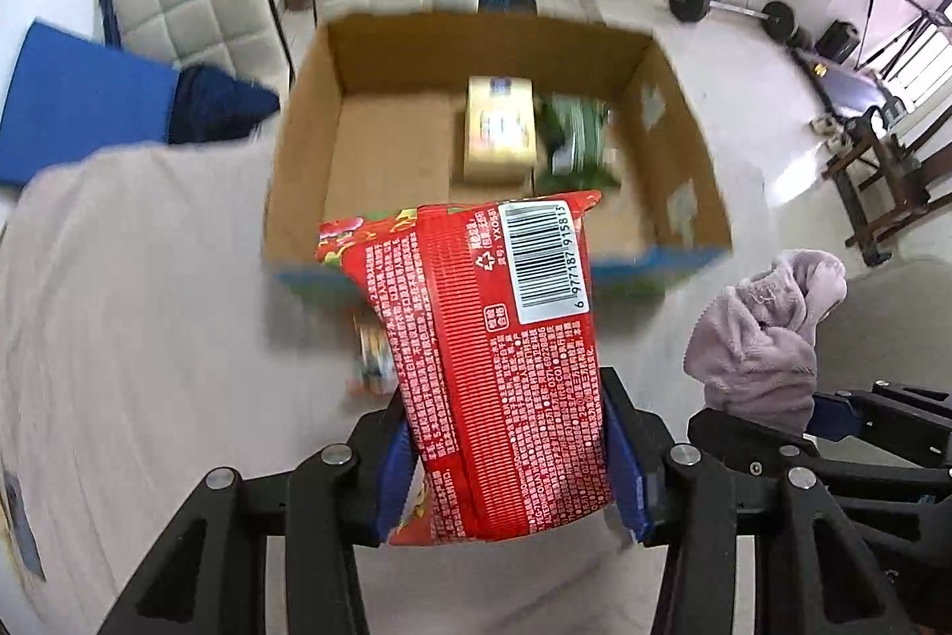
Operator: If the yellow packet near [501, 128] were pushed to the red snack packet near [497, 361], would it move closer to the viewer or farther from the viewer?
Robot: closer
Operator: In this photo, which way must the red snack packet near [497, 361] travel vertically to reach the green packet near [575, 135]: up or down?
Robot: up
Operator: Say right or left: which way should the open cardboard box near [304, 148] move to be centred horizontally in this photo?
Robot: right
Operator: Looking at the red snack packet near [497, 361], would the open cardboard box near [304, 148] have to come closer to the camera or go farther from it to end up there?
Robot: closer
